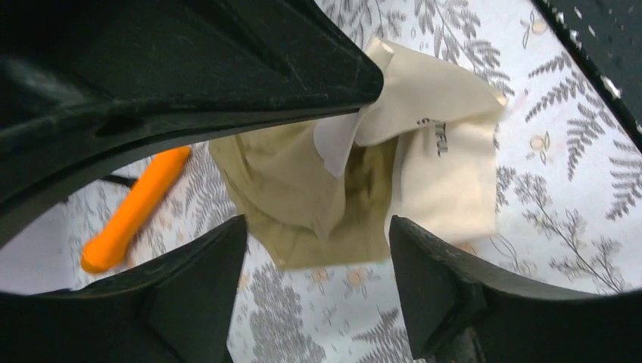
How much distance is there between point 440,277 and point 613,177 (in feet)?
0.54

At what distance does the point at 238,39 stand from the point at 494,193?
192 millimetres

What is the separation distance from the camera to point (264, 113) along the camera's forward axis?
0.284ft

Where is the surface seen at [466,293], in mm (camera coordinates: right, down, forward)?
(31, 24, 71)

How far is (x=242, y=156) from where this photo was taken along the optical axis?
1.046 ft

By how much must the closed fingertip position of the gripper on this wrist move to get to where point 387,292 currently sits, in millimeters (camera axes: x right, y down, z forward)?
(52, 64, 100)

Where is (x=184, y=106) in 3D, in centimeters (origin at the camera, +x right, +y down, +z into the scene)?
(-3.0, -1.7, 7.0)

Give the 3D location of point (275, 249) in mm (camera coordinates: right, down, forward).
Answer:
(-44, 61, 310)

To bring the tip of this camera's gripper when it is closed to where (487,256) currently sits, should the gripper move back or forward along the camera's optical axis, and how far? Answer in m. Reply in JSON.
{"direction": "forward", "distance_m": 0.064}

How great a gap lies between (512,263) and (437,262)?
14.9cm

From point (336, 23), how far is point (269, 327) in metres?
0.29

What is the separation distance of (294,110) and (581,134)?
0.19 metres

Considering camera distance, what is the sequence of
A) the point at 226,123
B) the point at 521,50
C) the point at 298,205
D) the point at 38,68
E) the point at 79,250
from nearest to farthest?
the point at 38,68, the point at 226,123, the point at 521,50, the point at 298,205, the point at 79,250

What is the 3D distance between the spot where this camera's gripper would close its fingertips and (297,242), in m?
0.15

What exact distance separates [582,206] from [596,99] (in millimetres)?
63

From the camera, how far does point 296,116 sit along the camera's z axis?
3.72 inches

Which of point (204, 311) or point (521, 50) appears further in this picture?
point (521, 50)

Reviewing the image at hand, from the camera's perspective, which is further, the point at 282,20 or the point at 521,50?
the point at 521,50

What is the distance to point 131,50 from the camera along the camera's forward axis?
0.07 metres

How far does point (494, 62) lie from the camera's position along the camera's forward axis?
0.21 meters

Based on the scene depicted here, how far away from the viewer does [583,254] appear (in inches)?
7.36

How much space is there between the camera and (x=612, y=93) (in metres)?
0.18

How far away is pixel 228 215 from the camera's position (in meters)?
0.35

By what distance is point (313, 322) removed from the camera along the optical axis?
0.28 meters

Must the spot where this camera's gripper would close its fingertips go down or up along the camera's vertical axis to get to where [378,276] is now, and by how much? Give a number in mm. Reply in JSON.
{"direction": "down", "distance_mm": 53}

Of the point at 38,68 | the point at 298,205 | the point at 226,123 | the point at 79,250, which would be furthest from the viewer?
the point at 79,250

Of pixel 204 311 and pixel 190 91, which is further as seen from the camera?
pixel 204 311
